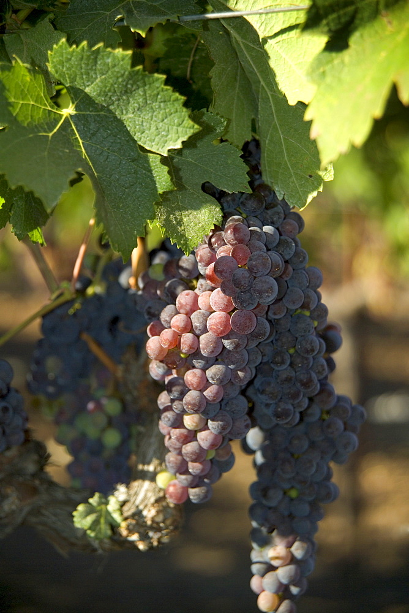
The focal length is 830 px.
Compute the depth of the grape leaf at (114, 171) in camera coordinates. Give it in millimeters.
Answer:
532 millimeters
How far does the camera sit from the small leaf cluster at (98, 516)? Give it in millimeters.
Answer:
665 millimeters
Need depth of the bunch of dark purple grapes at (87, 376) from the camera. Give it in millimeters.
Answer:
759 millimeters
What's the z-distance of the grape stem at (82, 252) from the camera? Give it in millimeters.
Answer:
678 millimeters
Farther one, the spot at pixel (240, 36) or the spot at pixel (79, 400)?
Answer:
the spot at pixel (79, 400)
Tell me whether the spot at pixel (207, 224) is closer to the camera than the spot at pixel (126, 322). Answer yes or no.
Answer:
yes
